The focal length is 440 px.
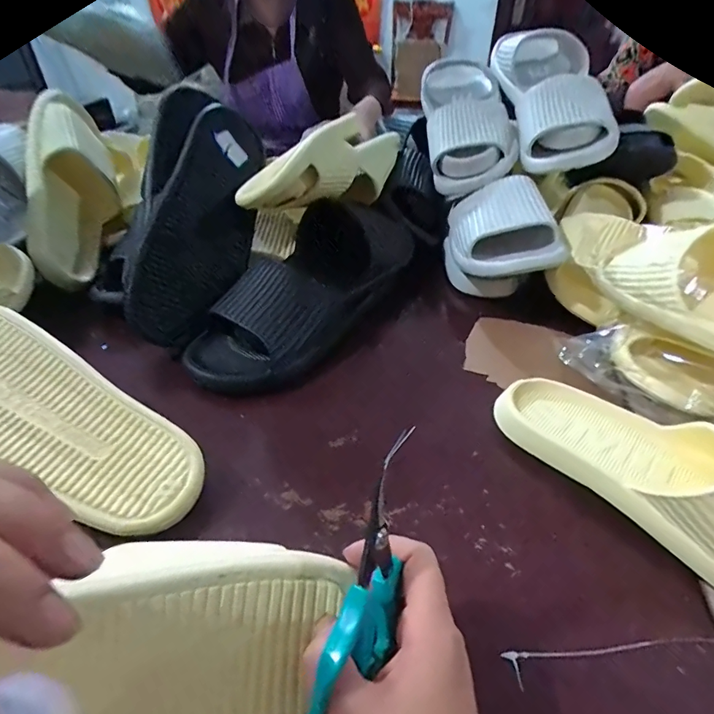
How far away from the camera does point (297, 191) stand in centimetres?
42.1

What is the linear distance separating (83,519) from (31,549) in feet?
0.633

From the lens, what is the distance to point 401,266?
509 mm

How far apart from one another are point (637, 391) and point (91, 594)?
39.3 cm

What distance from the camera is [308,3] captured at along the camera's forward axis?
903mm

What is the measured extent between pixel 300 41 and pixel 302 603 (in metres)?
1.077

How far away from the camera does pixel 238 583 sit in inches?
7.90

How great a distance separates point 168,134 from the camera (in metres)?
0.419

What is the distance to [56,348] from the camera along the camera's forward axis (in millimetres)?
347

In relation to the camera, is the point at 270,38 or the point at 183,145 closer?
the point at 183,145

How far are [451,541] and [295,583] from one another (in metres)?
0.132

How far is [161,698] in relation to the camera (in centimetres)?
19.2

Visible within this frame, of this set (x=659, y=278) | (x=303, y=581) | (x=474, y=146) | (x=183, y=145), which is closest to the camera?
(x=303, y=581)

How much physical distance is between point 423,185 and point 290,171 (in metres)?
0.231

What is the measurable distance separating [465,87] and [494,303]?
32.5 cm

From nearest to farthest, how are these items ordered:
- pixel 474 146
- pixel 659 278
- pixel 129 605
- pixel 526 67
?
pixel 129 605 < pixel 659 278 < pixel 474 146 < pixel 526 67

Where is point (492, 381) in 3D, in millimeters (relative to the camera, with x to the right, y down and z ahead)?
(130, 23, 417)

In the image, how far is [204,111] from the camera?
17.56 inches

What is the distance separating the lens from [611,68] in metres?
0.875

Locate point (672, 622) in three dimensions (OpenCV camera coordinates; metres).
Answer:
(0.189, 0.159, 0.262)

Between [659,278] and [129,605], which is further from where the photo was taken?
[659,278]

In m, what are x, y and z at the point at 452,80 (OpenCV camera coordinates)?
(0.134, -0.387, 0.612)

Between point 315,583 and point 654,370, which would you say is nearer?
point 315,583
